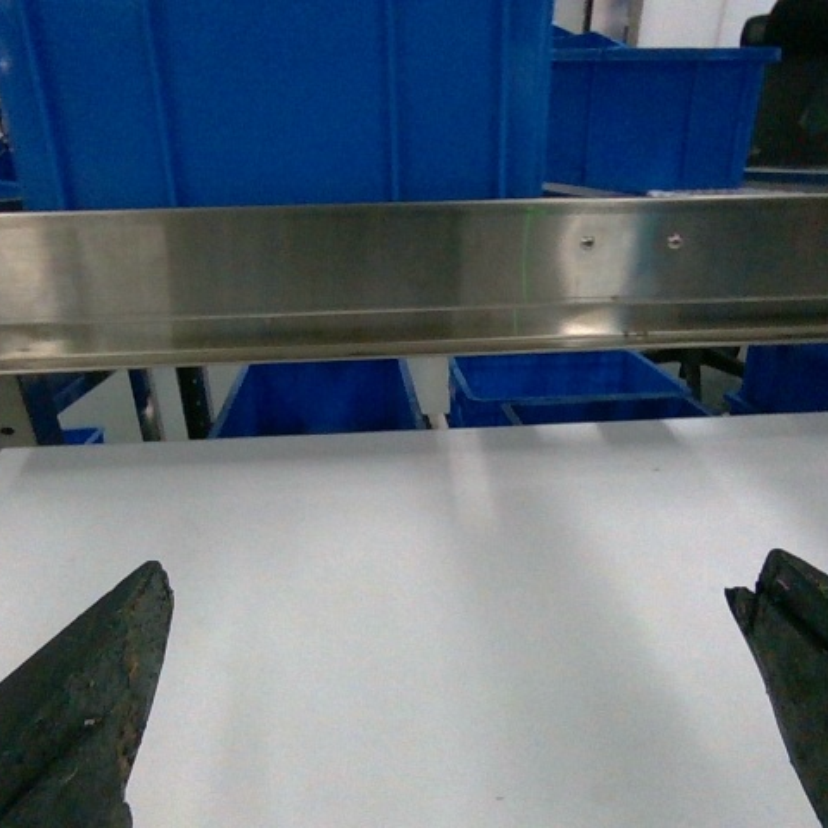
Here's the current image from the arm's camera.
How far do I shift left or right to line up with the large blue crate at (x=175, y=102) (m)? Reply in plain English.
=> The off-center distance of the large blue crate at (x=175, y=102) from the gripper centerline is 0.138m to the left.
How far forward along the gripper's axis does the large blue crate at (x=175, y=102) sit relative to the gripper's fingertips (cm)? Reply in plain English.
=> Looking down the gripper's axis, the fingertips are behind the large blue crate at (x=175, y=102) by 36.6cm.
